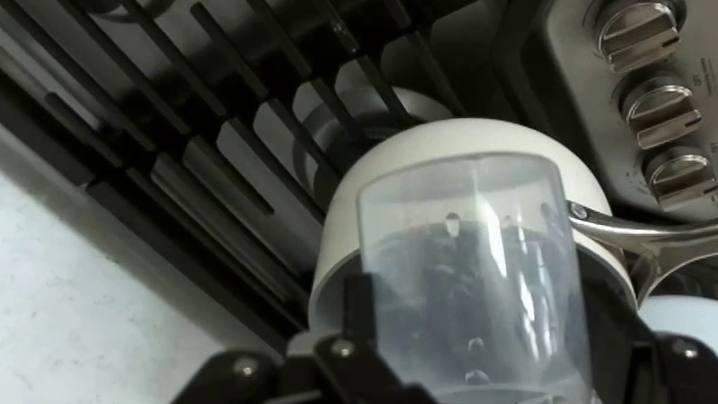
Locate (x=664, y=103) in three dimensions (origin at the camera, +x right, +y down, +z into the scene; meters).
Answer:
(0.190, -0.061, 0.393)

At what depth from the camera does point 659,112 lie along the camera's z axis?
15.57 inches

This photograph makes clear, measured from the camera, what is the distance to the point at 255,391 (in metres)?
0.108

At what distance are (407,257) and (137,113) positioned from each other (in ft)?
1.147

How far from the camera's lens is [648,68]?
0.404 metres

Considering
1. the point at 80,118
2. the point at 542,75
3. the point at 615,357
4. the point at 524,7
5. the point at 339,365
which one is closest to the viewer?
the point at 339,365

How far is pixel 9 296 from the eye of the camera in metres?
0.479

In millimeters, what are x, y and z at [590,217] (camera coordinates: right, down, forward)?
(123, 9, 332)

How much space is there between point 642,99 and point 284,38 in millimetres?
226

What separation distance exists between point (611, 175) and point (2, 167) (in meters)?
0.480

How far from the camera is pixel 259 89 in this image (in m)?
0.410

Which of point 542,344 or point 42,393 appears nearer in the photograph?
point 542,344

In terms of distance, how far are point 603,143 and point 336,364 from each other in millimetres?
384

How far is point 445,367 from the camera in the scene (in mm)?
143

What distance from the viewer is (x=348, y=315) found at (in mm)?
138

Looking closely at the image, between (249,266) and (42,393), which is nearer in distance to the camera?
(42,393)

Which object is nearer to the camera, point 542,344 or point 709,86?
point 542,344

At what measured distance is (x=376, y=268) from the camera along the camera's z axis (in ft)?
0.505

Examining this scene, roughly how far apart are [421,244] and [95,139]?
0.378 m

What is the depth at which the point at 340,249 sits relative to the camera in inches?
14.05

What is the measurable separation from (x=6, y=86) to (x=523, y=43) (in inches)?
13.78

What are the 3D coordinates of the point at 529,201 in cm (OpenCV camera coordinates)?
(4.2, 0.0, 15.3)

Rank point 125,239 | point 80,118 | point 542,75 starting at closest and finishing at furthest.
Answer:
point 542,75, point 80,118, point 125,239
